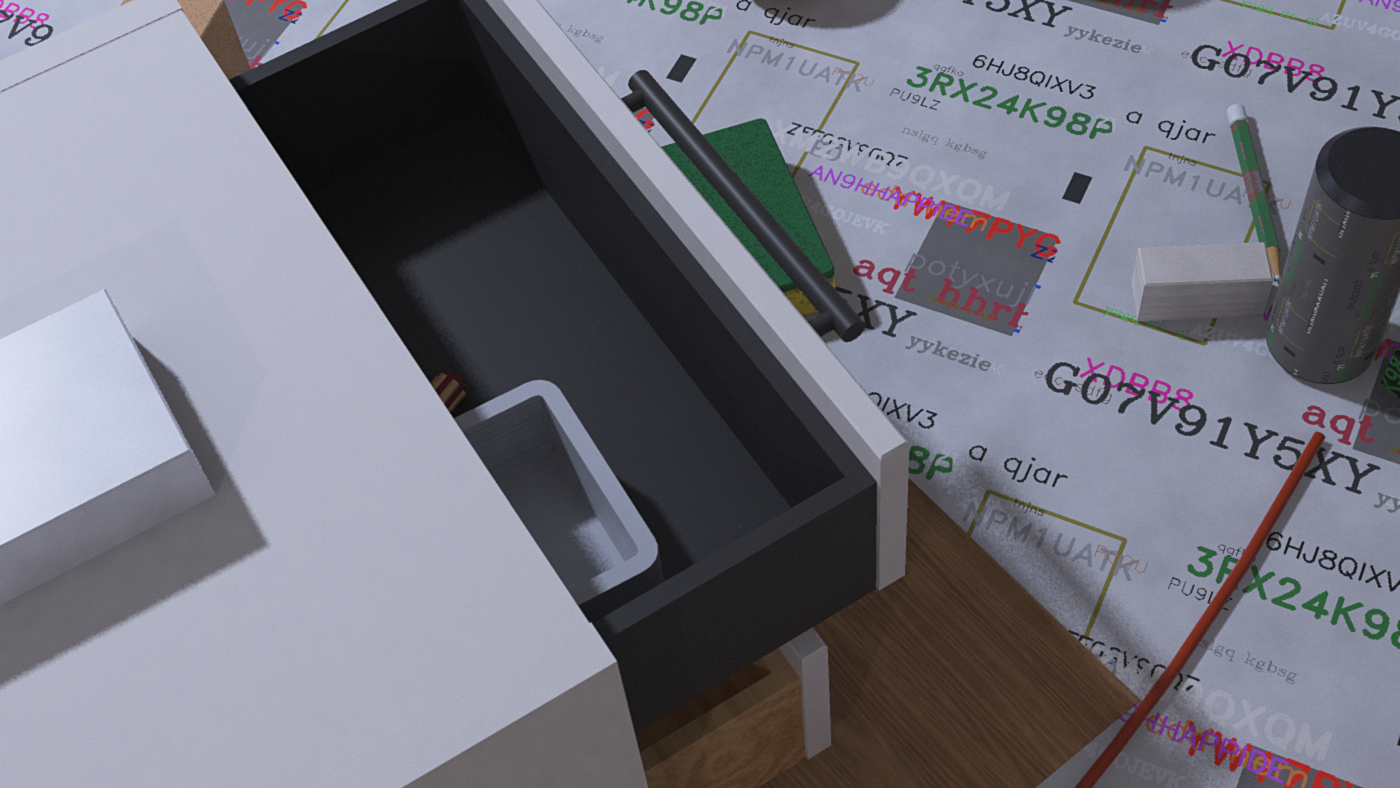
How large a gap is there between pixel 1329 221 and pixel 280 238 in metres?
0.45

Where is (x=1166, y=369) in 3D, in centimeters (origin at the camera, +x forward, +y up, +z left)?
(92.5, 1.2, -23.1)

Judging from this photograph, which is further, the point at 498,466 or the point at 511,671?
the point at 498,466

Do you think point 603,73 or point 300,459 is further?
point 603,73

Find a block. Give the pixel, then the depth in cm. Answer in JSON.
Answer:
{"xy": [1201, 281], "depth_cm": 91.5}

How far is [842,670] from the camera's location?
0.84 metres

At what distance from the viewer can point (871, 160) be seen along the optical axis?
3.330 ft

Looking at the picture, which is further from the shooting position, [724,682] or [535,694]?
[724,682]

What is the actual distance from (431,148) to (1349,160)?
410 millimetres

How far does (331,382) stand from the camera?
0.65m

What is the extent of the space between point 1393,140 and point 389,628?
50.0 cm

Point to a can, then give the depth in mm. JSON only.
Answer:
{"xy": [1341, 261], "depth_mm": 835}

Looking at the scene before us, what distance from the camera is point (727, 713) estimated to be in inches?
28.90

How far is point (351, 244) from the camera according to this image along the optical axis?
83.2 cm

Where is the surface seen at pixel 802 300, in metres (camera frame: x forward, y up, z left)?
(0.947, 0.047, -0.052)

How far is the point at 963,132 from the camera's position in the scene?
3.351 ft

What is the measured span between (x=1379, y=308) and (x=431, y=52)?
1.468 ft

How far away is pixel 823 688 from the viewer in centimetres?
75.6

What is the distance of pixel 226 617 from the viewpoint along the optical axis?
1.974 ft
